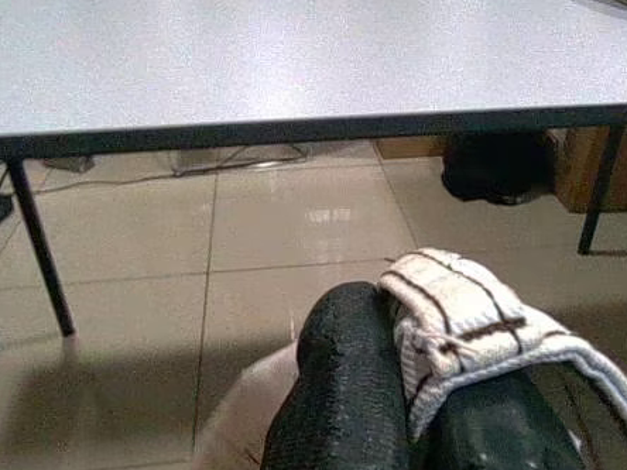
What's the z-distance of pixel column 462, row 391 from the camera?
6.2 cm.

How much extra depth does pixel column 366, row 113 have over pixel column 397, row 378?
33.0 cm.

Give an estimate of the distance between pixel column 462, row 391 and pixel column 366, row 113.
34.9 cm.

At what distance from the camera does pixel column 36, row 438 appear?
95.6 cm.

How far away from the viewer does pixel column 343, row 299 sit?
8.2 cm.

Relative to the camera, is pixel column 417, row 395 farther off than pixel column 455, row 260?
No.

